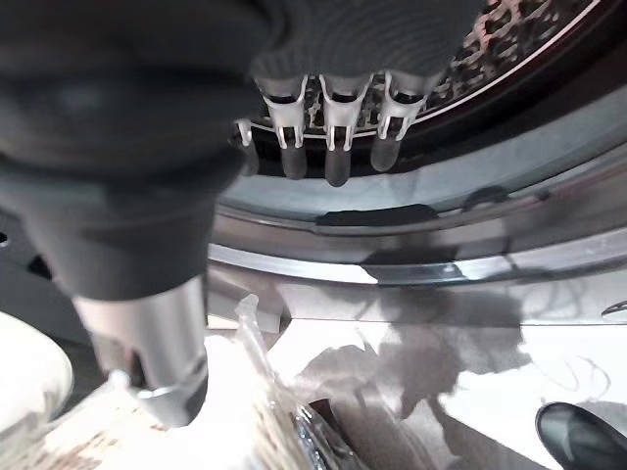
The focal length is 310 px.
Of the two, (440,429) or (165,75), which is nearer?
(165,75)

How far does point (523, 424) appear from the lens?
0.43m

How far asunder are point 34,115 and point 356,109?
117 mm

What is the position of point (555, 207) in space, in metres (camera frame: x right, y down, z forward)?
(0.154, -0.026, 0.186)

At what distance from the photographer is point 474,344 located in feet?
1.58

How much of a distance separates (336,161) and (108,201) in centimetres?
13.1

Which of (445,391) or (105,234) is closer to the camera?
(105,234)

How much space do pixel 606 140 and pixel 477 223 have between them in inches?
3.00

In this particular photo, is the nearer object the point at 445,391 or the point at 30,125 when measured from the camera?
the point at 30,125

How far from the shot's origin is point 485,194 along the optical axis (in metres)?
0.19

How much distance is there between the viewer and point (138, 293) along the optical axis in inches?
2.38

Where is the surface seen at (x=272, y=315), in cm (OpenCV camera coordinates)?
(-4.9, 12.4, 57.9)

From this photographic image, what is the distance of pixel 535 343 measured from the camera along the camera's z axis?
0.45 m

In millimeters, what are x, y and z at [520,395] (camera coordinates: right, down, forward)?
(315, 206, 439)

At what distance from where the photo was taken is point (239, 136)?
0.19m

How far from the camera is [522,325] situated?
0.45 metres

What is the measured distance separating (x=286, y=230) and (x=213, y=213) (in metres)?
0.19

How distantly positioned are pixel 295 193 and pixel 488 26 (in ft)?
1.05

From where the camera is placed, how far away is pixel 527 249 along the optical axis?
0.744 ft

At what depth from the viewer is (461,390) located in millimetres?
471

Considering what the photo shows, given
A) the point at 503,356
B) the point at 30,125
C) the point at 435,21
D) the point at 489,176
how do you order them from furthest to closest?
the point at 503,356 > the point at 489,176 > the point at 435,21 > the point at 30,125

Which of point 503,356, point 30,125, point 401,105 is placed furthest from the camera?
point 503,356

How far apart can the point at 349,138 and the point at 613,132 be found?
12.7cm
